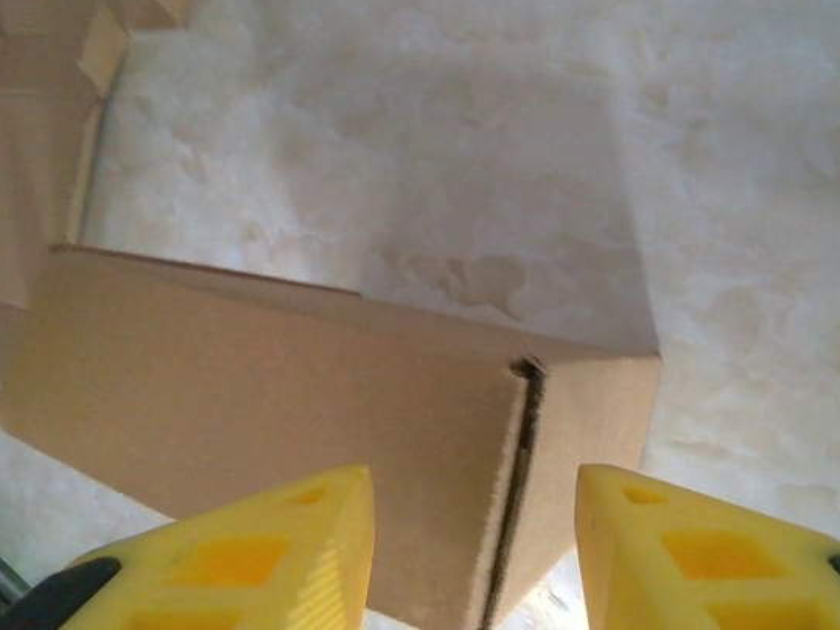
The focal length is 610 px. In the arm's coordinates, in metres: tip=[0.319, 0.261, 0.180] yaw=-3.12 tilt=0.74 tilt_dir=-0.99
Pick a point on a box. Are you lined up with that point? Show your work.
Box: at (273, 381)
Spot straight below the gripper: (525, 472)
Gap right in the picture ≈ -0.055 m
Gap up in the picture ≈ 0.015 m
Picture right, in the arm's axes = (cos(yaw), sin(yaw)) = (cos(-3.12), sin(-3.12)) = (-1.000, -0.022)
Picture up, in the arm's axes = (-sin(yaw), cos(yaw)) = (0.022, -1.000)
Move = gap right × picture right + gap up × picture up = -0.055 × (-1.000, -0.022) + 0.015 × (0.022, -1.000) = (0.055, -0.014) m
Target = tip + move = (0.319, 0.261) + (0.055, -0.014) = (0.374, 0.247) m
Distance to move = √(0.055² + (-0.014)²) = 0.057 m
Lined up (within 0.02 m)? 0.057 ≥ 0.02, so no
